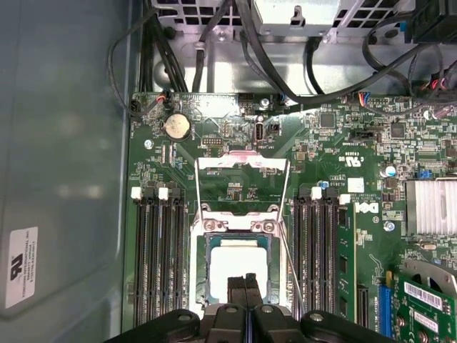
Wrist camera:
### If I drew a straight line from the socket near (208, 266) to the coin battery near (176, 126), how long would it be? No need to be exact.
approximately 112 millimetres

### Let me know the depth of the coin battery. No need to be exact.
approximately 227 millimetres

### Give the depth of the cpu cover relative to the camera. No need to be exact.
approximately 229 millimetres

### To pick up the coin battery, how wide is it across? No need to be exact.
approximately 22 millimetres

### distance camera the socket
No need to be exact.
approximately 217 millimetres

